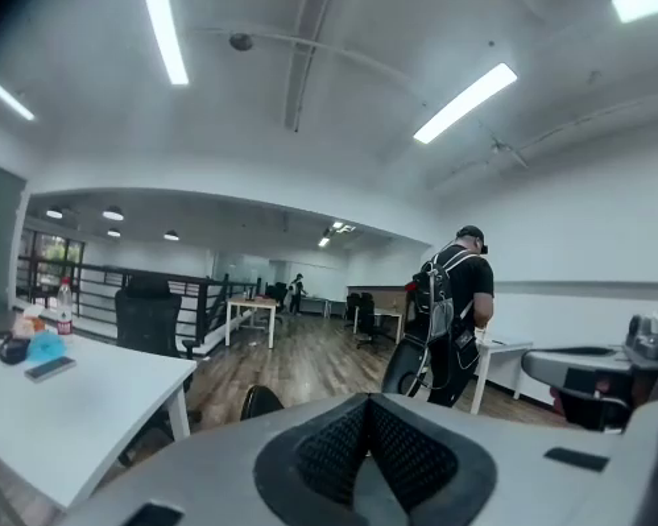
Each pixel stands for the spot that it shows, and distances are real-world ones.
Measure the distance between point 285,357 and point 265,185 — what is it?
258.0cm

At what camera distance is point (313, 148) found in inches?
122.28

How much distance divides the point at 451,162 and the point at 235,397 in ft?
13.821

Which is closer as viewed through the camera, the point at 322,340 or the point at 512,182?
the point at 512,182

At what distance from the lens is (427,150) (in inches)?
106.86

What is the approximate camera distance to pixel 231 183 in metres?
2.822

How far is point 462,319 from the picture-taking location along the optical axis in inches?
37.11

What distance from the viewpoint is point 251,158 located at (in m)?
2.910

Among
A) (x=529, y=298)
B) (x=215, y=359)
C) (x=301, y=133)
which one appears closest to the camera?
(x=529, y=298)

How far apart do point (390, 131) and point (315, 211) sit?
65.66 inches

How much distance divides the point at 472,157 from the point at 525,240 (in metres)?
1.492

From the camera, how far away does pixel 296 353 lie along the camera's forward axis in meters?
3.083

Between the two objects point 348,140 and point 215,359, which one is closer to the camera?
point 215,359

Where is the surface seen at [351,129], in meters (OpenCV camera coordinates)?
(0.279, -2.088, 2.889)

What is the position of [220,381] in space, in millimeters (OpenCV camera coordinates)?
(-1213, 1214, 1836)

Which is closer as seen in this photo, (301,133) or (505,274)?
(505,274)

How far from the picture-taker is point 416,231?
10.853ft

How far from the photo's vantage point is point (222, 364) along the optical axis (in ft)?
7.453

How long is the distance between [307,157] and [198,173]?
1.652 m

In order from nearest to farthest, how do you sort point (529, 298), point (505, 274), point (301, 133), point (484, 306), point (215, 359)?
point (484, 306)
point (529, 298)
point (505, 274)
point (215, 359)
point (301, 133)

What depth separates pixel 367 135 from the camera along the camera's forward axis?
2.917 metres

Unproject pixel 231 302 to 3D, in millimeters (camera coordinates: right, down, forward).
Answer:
(-1620, 608, 3169)

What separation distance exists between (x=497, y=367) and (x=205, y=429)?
3.270 metres
